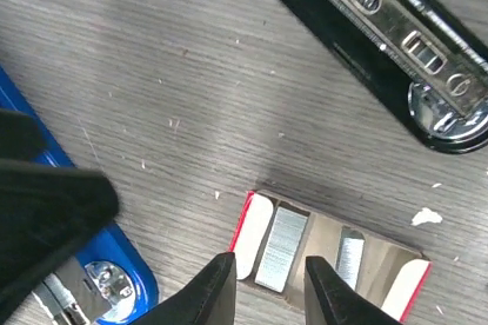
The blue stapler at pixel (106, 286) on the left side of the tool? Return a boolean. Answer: true
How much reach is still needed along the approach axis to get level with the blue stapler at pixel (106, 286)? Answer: Estimated 21 millimetres.
